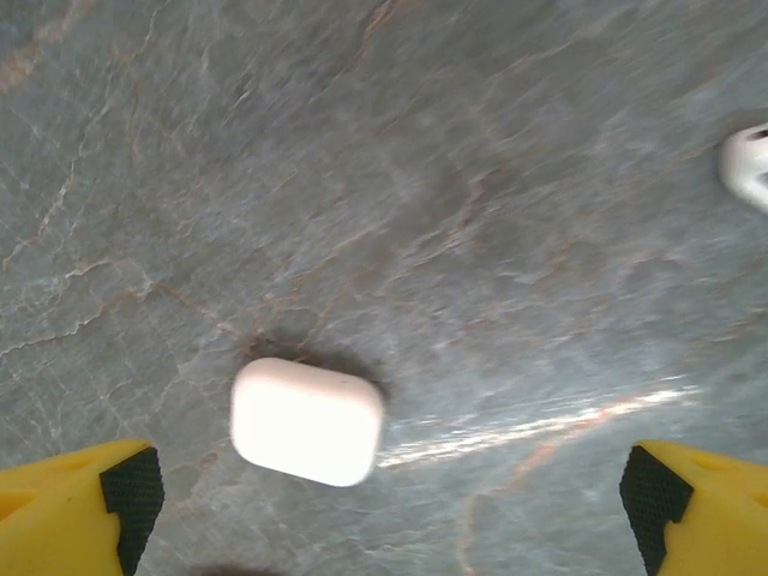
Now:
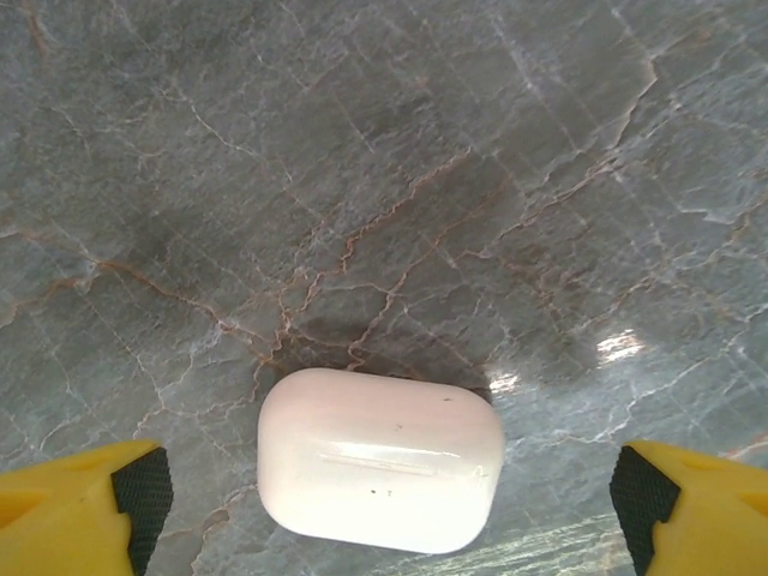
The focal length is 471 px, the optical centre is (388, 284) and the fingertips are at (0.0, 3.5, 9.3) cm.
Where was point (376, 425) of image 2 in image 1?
[301, 399]
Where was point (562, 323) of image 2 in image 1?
[428, 341]
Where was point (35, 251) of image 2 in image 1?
[116, 274]
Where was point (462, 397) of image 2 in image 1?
[356, 382]
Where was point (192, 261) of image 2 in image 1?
[205, 286]
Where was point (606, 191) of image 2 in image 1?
[452, 259]
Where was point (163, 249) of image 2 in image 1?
[189, 277]
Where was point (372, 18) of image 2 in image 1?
[312, 151]
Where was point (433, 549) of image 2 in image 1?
[337, 483]
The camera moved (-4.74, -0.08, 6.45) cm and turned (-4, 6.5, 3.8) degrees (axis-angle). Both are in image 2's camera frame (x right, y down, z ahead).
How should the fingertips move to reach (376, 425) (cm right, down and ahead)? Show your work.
Match in image 1: (301, 399)
Lens distortion: small
With the camera's turn undone = (301, 399) rotated by (4, -6.5, -3.8) degrees = (253, 375)
Parallax in x = 253 - 376 = -123 px
Pixels from centre = 253 - 388 = -135 px
Depth = (focal length * move right - pixels from centre * move ahead) / parallax = (471 * (-4.74) - (-135) * 6.45) / (-123) = (-2232.54 - (-870.75)) / (-123) = -1361.79 / (-123) = 11.1 cm
Right of the camera = (x - centre x) * depth / focal length = (376 - 388) * 11.1 / 471 = -0.3 cm
Down from the camera = (y - centre y) * depth / focal length = (425 - 284) * 11.1 / 471 = 3.3 cm
Offset = (right, down, depth) - fingertips = (-0.3, 3.3, 11.1) - (0.0, 3.5, 9.3) = (-0.3, -0.2, 1.8) cm
Between the fingers? no
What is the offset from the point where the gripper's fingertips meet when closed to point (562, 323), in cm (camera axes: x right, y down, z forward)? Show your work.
Match in image 1: (428, 341)
Lens distortion: small
With the camera's turn undone = (428, 341) rotated by (4, -6.5, -3.8) degrees = (377, 307)
Parallax in x = 377 - 562 = -185 px
Pixels from centre = 377 - 388 = -11 px
Depth = (focal length * move right - pixels from centre * move ahead) / parallax = (471 * (-4.74) - (-11) * 6.45) / (-185) = (-2232.54 - (-70.95)) / (-185) = -2161.59 / (-185) = 11.7 cm
Right of the camera = (x - centre x) * depth / focal length = (562 - 388) * 11.7 / 471 = 4.3 cm
Down from the camera = (y - centre y) * depth / focal length = (323 - 284) * 11.7 / 471 = 1.0 cm
Offset = (right, down, depth) - fingertips = (4.3, 1.0, 11.7) - (0.0, 3.5, 9.3) = (4.3, -2.5, 2.4) cm
Between the fingers? no
